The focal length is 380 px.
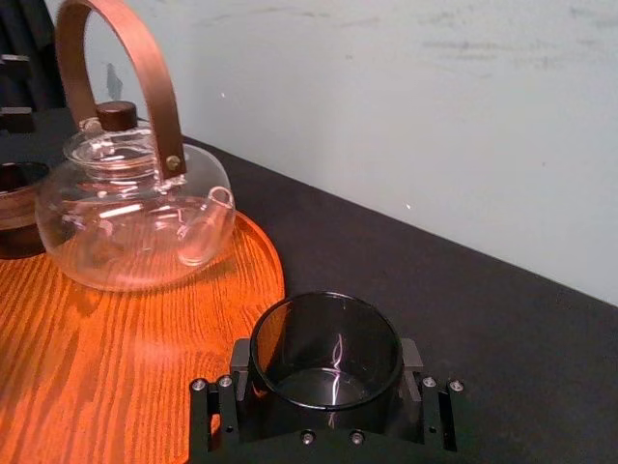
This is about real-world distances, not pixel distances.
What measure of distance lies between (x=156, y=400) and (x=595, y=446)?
0.757 feet

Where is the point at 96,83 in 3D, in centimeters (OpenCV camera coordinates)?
(-45.6, -32.7, 79.8)

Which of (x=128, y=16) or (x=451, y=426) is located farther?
(x=128, y=16)

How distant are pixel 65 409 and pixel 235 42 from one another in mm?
424

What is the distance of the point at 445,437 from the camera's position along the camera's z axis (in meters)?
0.14

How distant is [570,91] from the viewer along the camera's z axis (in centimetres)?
26.2

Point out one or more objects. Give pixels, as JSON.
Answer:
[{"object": "glass", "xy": [327, 353]}]

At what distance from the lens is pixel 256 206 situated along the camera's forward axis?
413 mm

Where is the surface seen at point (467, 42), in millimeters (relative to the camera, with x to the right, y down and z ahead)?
(121, -152, 292)

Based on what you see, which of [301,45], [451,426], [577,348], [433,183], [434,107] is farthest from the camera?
[301,45]

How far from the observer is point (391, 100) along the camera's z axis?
13.93 inches

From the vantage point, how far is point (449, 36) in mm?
300

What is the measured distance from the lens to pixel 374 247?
1.137 ft

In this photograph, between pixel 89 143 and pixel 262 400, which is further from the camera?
pixel 89 143

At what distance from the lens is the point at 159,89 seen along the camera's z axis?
226mm

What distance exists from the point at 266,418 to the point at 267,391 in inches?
0.51

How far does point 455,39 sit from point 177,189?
9.55 inches

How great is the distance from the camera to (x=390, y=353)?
0.18 metres
